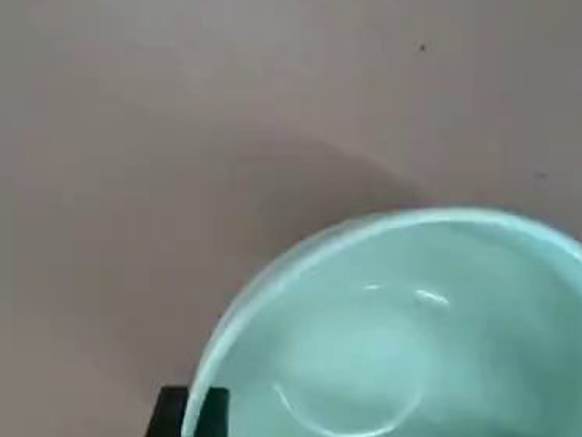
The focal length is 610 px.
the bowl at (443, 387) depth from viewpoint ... 7.8 inches
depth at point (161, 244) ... 8.8 inches
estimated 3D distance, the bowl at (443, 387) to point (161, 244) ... 4.3 inches
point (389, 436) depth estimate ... 7.9 inches
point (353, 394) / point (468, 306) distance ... 1.8 inches
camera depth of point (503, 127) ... 8.0 inches
